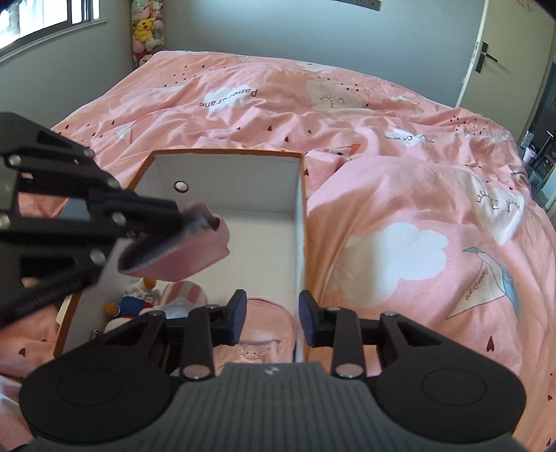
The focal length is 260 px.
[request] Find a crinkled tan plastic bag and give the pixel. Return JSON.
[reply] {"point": null}
